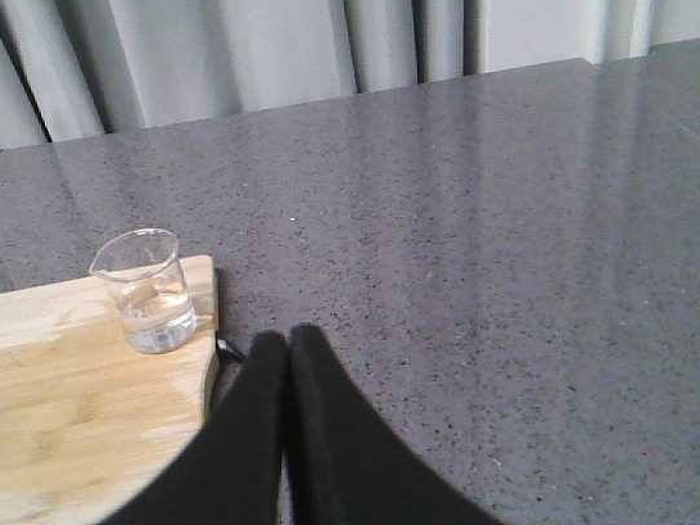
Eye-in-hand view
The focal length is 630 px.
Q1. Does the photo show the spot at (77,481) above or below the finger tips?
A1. below

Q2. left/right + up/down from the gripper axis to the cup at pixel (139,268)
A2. 0.087 m to the left, then 0.094 m down

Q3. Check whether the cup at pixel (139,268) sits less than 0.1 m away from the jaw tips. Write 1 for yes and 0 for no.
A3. 0

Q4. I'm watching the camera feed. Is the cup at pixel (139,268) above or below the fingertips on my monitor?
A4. above

